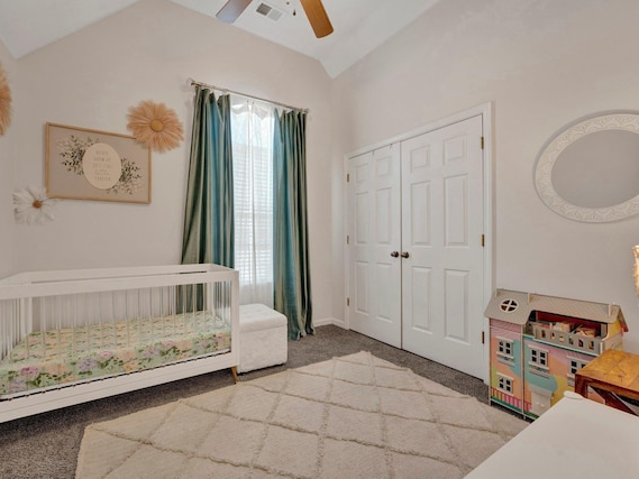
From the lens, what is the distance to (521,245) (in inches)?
83.1

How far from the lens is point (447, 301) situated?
2.57 meters

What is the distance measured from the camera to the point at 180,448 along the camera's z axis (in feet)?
4.98

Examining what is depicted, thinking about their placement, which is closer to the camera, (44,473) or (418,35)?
(44,473)

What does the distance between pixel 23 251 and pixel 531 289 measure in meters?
3.41

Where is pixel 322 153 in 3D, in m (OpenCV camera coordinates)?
(0.03, -0.99, 3.66)

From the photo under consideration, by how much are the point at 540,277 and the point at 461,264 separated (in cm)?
53

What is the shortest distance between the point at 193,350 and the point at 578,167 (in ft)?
8.40

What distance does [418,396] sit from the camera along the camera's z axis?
205cm

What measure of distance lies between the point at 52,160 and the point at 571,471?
3.10 m

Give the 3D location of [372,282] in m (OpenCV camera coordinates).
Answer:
(0.53, 0.43, 3.25)

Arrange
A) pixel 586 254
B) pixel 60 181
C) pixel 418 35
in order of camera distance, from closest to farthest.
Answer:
1. pixel 586 254
2. pixel 60 181
3. pixel 418 35

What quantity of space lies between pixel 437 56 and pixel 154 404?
3.25 metres

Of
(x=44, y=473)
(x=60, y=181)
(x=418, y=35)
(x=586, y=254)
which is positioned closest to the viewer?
(x=44, y=473)

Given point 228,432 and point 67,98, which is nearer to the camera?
point 228,432

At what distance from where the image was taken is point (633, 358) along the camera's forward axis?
4.85 feet

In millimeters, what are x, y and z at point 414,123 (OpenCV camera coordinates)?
(818, -998, 2791)

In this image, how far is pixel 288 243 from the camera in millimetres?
3307

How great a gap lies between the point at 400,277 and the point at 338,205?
115 centimetres

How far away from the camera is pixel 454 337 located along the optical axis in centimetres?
252

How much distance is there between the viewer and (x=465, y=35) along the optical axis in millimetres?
2416

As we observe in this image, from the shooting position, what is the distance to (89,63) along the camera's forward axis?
2.35 metres

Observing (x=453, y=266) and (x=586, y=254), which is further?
(x=453, y=266)
